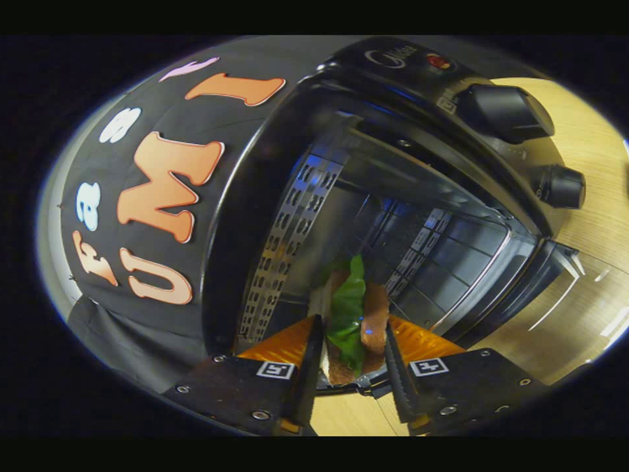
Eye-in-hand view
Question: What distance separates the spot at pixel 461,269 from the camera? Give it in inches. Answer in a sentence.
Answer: Along the camera's viewing axis, the spot at pixel 461,269 is 6.6 inches out.

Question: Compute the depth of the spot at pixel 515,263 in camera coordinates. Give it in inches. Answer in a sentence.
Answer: Looking through the camera, the spot at pixel 515,263 is about 4.3 inches away.

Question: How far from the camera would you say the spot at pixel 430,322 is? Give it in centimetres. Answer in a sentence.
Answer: Seen from the camera, the spot at pixel 430,322 lies at a depth of 18.0 centimetres.

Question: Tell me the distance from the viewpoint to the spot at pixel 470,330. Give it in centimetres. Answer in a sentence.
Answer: Along the camera's viewing axis, the spot at pixel 470,330 is 13.2 centimetres out.

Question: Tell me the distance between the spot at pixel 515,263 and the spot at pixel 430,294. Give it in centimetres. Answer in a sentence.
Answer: distance from the spot at pixel 515,263 to the spot at pixel 430,294 is roughly 10.3 centimetres

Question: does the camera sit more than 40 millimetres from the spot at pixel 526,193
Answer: yes

